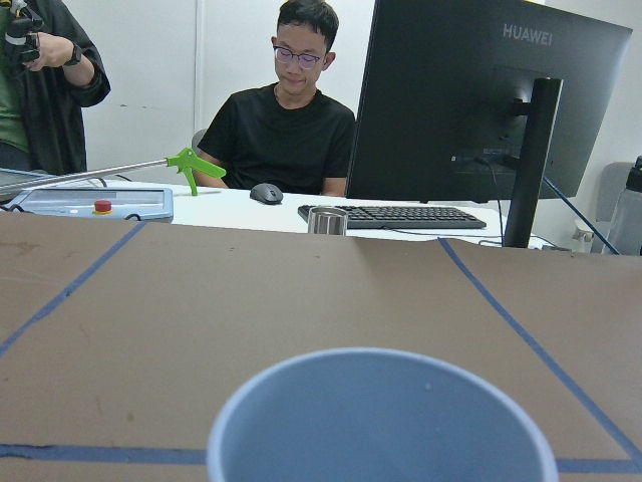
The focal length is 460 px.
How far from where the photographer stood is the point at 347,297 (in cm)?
44.8

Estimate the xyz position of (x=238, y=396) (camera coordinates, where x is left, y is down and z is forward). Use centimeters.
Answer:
(3.4, 6.3, 18.6)

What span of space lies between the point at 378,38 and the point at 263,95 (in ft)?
3.244

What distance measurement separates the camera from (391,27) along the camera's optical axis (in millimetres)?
618

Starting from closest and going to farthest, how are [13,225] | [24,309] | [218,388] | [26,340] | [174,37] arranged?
[218,388] < [26,340] < [24,309] < [13,225] < [174,37]

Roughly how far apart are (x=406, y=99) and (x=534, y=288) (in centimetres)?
31.9

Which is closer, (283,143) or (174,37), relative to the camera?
(283,143)

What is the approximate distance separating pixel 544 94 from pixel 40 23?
4.423 feet

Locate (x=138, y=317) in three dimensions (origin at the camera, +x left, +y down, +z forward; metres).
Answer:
(0.148, 0.063, 0.375)

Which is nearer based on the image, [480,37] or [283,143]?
[480,37]

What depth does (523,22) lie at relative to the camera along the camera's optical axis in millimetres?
704

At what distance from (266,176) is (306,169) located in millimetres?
134

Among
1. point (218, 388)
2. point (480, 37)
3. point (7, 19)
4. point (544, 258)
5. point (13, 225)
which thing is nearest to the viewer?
point (218, 388)

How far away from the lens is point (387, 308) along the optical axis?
0.433 metres

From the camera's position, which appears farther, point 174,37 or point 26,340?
point 174,37

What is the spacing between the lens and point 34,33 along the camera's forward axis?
1.303m

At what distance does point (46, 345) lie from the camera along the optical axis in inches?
12.79

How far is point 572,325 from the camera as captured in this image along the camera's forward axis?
435mm

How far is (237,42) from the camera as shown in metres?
2.339

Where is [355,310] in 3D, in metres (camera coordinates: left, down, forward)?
(-0.031, 0.065, 0.424)

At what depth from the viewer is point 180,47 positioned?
231.9cm

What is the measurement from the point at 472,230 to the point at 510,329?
0.725 m

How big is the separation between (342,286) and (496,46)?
0.471m
